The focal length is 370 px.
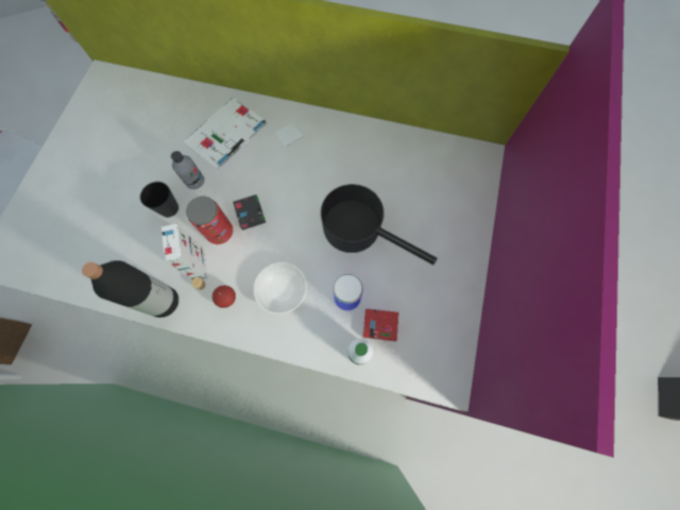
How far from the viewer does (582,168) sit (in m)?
0.650

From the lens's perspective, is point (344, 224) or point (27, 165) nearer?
point (344, 224)

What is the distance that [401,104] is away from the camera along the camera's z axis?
1.117 metres

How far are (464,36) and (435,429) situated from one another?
5.307ft

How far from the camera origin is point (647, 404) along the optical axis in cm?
179.9

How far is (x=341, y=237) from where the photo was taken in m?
1.069

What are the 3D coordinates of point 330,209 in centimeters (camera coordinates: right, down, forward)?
(-2.6, -13.2, 109.6)

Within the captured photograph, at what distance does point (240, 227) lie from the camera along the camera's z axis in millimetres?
1062

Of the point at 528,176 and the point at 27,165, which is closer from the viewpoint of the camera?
the point at 528,176

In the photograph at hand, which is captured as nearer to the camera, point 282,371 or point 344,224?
point 344,224

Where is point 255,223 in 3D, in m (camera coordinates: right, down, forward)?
(-0.241, -0.090, 1.069)

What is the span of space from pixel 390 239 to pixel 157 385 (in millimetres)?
1512

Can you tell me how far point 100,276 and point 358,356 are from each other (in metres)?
0.558

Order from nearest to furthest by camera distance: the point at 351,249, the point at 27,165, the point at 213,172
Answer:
the point at 351,249
the point at 213,172
the point at 27,165

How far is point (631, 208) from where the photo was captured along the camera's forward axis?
2.128 metres

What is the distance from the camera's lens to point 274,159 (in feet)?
3.794

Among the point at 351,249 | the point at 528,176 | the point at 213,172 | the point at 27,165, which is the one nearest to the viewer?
the point at 528,176

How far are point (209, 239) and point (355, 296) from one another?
0.436 meters

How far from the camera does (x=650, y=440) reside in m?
1.749

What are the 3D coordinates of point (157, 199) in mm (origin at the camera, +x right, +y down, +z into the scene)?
(-529, -162, 1086)

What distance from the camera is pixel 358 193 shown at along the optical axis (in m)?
1.061

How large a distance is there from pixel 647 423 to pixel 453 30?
1.998 metres

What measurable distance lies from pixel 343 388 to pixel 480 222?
3.693 ft
